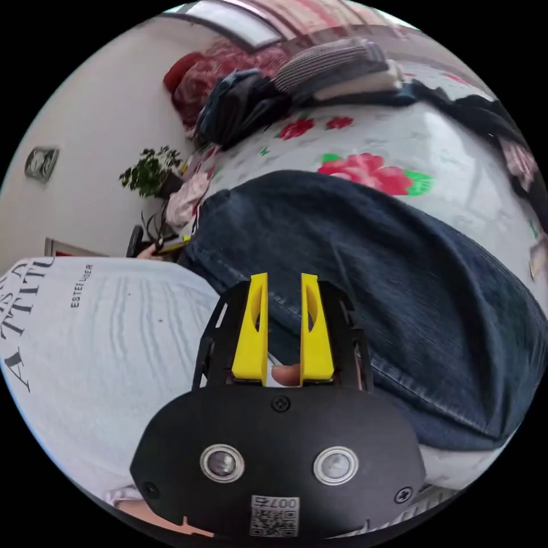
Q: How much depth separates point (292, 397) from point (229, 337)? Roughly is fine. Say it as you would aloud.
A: three centimetres
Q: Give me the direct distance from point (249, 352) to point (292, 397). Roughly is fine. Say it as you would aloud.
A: three centimetres
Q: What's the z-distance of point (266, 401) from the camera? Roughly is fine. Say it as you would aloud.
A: four centimetres
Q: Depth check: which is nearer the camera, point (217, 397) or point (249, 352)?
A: point (217, 397)
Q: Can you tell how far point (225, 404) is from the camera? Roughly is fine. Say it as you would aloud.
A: four centimetres
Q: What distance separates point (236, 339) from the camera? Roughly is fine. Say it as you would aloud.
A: seven centimetres
